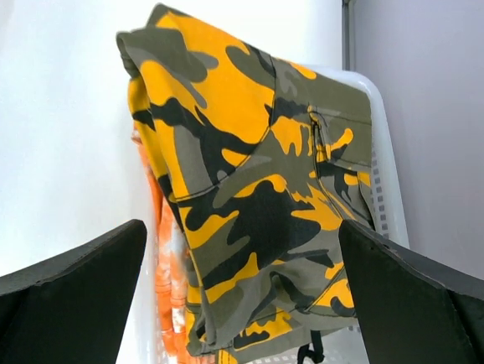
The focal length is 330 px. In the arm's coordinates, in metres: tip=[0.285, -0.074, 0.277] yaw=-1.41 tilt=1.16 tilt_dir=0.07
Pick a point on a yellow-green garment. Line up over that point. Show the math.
Yellow-green garment: pixel (256, 142)
Spot straight below the gripper: (226, 238)
Error right in the image ≈ 0.022 m
Error up in the image ≈ 0.069 m
Image right, in the arm's axes = (cos(yaw), sin(yaw)) = (cos(-1.41), sin(-1.41)) = (0.160, -0.987)
Image up, in the arm's axes = (-sin(yaw), cos(yaw)) = (0.987, 0.160)
Move = error right · image right + error up · image up = 0.022 · (0.160, -0.987) + 0.069 · (0.987, 0.160) = (0.072, -0.011) m
New position = tip + move = (0.285, -0.074) + (0.072, -0.011) = (0.357, -0.085) m
Length of the move = √(0.072² + (-0.011)²) = 0.073 m
Lined up to begin with (within 0.02 m)? 0.073 ≥ 0.02, so no
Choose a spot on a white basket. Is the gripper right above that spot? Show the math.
White basket: pixel (346, 363)
Spot straight below the gripper: (226, 238)
Error right in the image ≈ 0.155 m
Error up in the image ≈ -0.111 m
Image right, in the arm's axes = (cos(yaw), sin(yaw)) = (cos(-1.41), sin(-1.41)) = (0.160, -0.987)
Image up, in the arm's axes = (-sin(yaw), cos(yaw)) = (0.987, 0.160)
Move = error right · image right + error up · image up = 0.155 · (0.160, -0.987) + (-0.111) · (0.987, 0.160) = (-0.085, -0.171) m
New position = tip + move = (0.285, -0.074) + (-0.085, -0.171) = (0.200, -0.245) m
Length of the move = √((-0.085)² + (-0.171)²) = 0.191 m
Lined up (within 0.02 m)? 0.191 ≥ 0.02, so no
